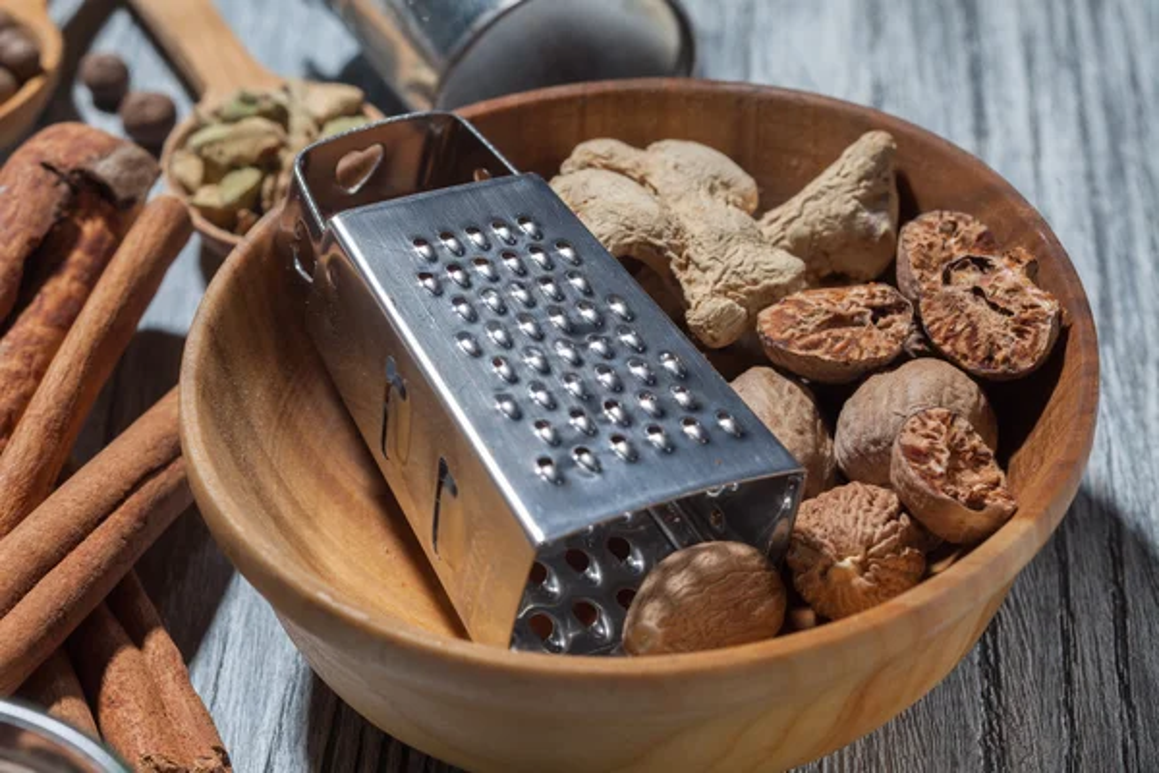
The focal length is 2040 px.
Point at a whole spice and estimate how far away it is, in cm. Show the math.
Pixel: (682, 227)
Edges: (578, 145), (775, 300)
Apparent size = sqrt((775 - 578)^2 + (300 - 145)^2) = 251 px
Actual size: about 4.7 cm
Distance from the camera = focal length * actual size / apparent size = 2040 * 4.7 / 251 = 38.2 cm
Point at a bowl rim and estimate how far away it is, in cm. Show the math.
Pixel: (713, 659)
Edges: (211, 520), (1092, 443)
Apparent size = sqrt((1092 - 211)^2 + (520 - 443)^2) = 884 px
Actual size: about 13.2 cm
Distance from the camera = focal length * actual size / apparent size = 2040 * 13.2 / 884 = 30.5 cm
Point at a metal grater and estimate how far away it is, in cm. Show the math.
Pixel: (520, 387)
Edges: (327, 140), (655, 561)
Apparent size = sqrt((655 - 327)^2 + (561 - 140)^2) = 534 px
Actual size: about 8.9 cm
Distance from the camera = focal length * actual size / apparent size = 2040 * 8.9 / 534 = 34.0 cm
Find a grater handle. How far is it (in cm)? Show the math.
Pixel: (385, 178)
Edges: (281, 217), (478, 132)
Apparent size = sqrt((478 - 281)^2 + (217 - 132)^2) = 215 px
Actual size: about 4.1 cm
Distance from the camera = focal length * actual size / apparent size = 2040 * 4.1 / 215 = 38.9 cm
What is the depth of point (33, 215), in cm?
41.1
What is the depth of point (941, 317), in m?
0.361
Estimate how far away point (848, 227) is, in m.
0.381
